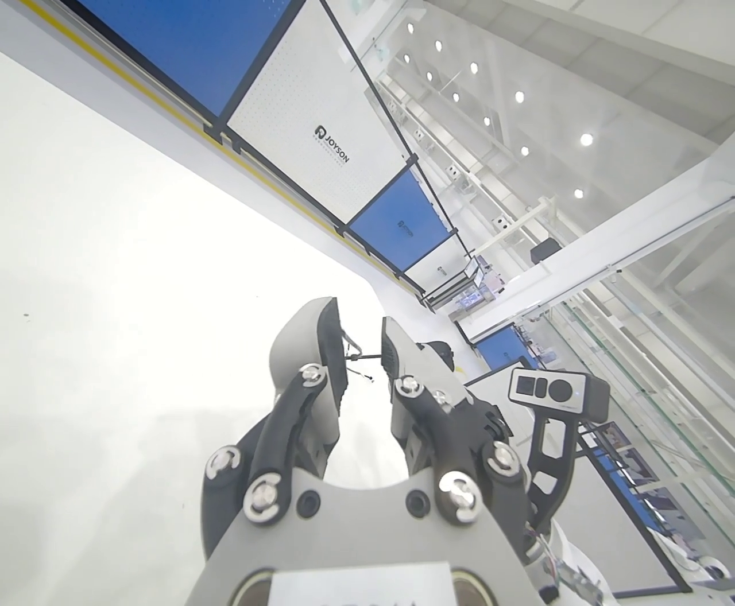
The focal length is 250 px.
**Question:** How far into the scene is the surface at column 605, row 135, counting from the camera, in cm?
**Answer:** 252.6

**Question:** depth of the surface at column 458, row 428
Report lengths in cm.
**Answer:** 7.3

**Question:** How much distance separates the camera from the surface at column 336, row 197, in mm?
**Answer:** 1959

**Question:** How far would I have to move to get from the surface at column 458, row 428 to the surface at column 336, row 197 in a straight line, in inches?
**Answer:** 81.7

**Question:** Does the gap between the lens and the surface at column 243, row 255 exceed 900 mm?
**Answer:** no

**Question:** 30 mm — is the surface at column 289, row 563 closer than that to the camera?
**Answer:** no

